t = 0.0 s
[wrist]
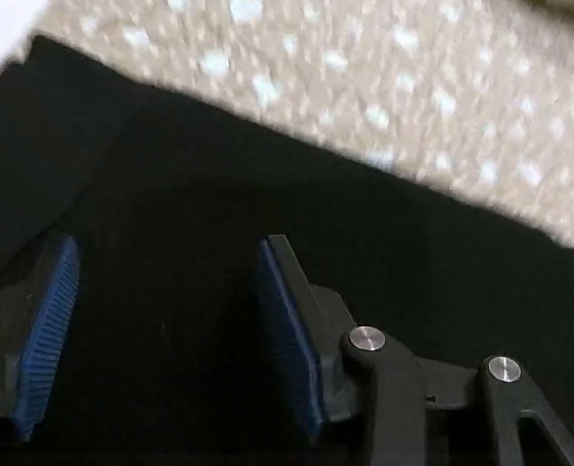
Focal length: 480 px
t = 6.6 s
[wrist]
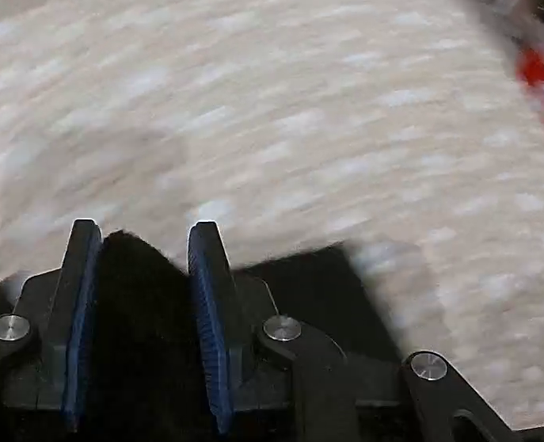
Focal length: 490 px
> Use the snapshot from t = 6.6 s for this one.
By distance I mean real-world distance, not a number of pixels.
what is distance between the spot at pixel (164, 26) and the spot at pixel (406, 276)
Approximately 220 mm.
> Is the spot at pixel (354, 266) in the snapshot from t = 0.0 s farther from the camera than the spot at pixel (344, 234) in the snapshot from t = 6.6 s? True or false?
False.
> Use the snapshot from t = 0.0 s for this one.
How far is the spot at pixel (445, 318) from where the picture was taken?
Approximately 169 mm.
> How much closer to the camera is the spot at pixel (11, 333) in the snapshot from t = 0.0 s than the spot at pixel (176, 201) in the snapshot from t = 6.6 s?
169 mm.
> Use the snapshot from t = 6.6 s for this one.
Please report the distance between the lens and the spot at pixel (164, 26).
Approximately 299 mm.
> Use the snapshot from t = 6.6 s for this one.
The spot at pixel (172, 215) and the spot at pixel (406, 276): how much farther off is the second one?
Approximately 40 mm.
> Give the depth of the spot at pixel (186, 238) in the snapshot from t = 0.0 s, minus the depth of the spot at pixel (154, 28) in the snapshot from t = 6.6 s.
-141 mm.
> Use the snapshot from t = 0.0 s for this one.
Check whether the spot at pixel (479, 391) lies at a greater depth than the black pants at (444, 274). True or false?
False.
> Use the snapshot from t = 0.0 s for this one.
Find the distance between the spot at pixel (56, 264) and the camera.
Approximately 99 mm.
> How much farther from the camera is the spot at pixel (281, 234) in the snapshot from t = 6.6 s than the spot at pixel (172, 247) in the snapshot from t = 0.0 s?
109 mm.
